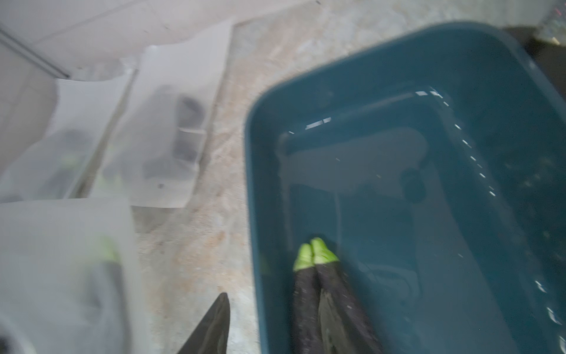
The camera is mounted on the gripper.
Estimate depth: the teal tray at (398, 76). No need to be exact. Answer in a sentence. The depth of the teal tray at (398, 76) is 23 centimetres.
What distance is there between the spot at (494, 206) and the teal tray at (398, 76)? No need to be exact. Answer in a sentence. A string stretched from the spot at (494, 206) to the teal tray at (398, 76) would measure 15 centimetres.
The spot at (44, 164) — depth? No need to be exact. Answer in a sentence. Seen from the camera, the spot at (44, 164) lies at a depth of 39 centimetres.
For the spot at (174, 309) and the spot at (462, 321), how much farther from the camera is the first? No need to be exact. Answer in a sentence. The offset in depth of the spot at (174, 309) relative to the spot at (462, 321) is 9 centimetres.
